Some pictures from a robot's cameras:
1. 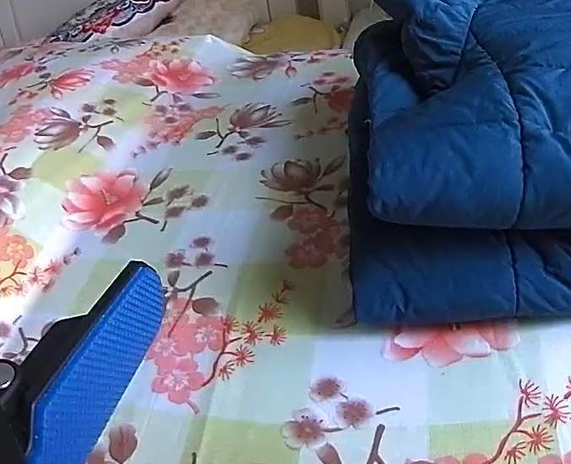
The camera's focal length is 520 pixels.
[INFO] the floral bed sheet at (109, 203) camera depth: 43.6cm.
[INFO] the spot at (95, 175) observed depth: 45.4cm.
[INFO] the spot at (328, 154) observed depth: 42.9cm.
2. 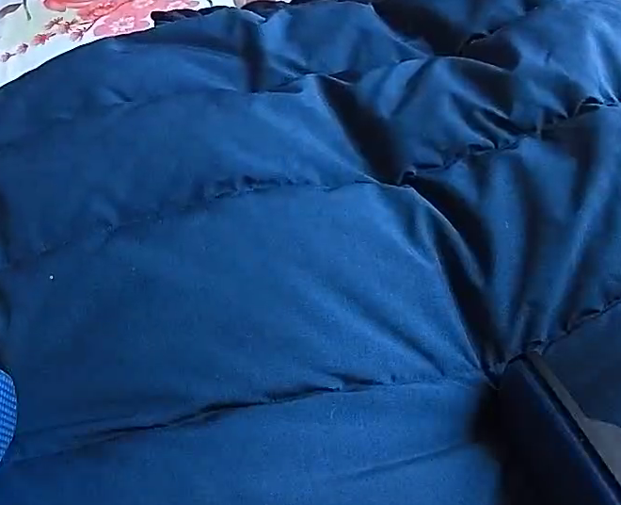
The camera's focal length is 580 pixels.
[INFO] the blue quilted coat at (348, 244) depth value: 11.1cm.
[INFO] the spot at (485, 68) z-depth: 13.3cm.
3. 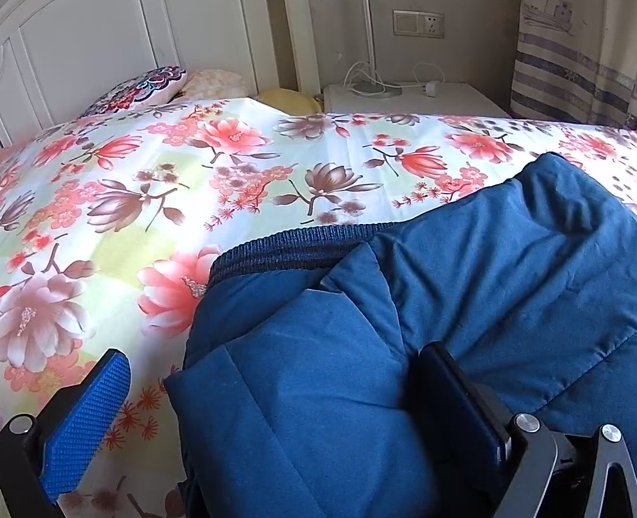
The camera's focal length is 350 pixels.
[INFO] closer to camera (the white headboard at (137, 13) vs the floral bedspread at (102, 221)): The floral bedspread.
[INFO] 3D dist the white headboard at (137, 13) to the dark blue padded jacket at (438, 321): 126.3cm.
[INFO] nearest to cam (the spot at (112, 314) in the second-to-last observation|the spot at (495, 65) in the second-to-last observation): The spot at (112, 314) in the second-to-last observation.
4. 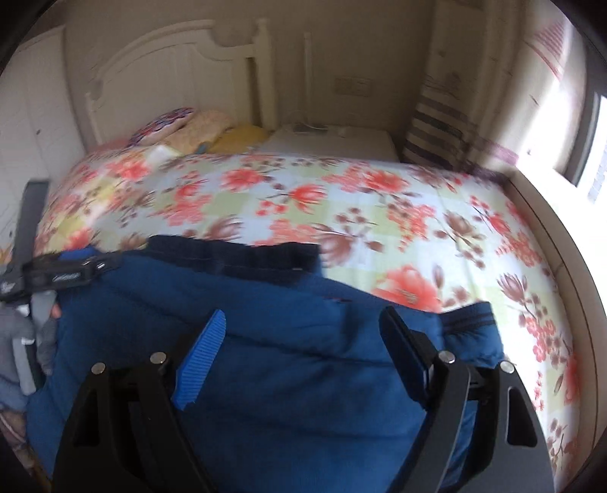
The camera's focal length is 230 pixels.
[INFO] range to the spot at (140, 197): 38.0cm.
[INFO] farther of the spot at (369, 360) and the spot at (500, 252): The spot at (500, 252).
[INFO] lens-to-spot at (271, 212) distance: 32.3cm.
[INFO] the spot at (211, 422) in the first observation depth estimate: 25.7cm.
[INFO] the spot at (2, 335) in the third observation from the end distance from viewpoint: 11.3cm.
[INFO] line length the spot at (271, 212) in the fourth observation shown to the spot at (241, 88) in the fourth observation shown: 100.2cm.
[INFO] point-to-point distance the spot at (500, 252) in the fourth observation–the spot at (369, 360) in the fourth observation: 27.9cm.
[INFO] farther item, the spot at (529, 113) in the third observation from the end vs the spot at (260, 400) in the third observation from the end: The spot at (529, 113) in the third observation from the end.
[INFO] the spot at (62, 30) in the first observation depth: 110.0cm.
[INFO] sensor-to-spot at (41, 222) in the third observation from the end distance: 12.9cm.
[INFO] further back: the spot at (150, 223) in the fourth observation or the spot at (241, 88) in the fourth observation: The spot at (241, 88) in the fourth observation.
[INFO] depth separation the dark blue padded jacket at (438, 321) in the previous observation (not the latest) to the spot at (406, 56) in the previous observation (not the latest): 88.4cm.
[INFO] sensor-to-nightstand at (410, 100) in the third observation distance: 90.3cm.
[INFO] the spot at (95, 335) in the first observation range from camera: 9.1cm.
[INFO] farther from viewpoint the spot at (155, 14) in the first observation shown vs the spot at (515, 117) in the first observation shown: The spot at (155, 14) in the first observation shown.
